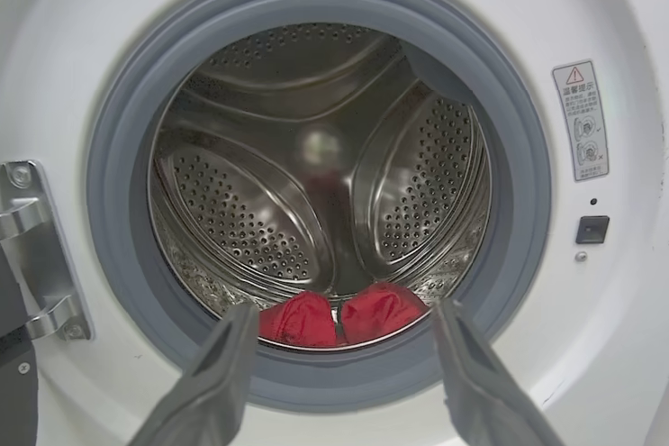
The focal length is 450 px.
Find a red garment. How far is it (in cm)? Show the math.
Location: (383, 306)
Edge pixels: (343, 328), (414, 292)
Size in pixels = √((414 - 343)² + (328 - 292)²) = 80 px
Real size ≈ 9.7 cm
Depth = focal length · real size / size in pixels = 450 · 9.7 / 80 = 54.6 cm
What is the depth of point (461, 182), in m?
0.726
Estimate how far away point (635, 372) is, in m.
0.390
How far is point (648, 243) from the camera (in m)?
0.334
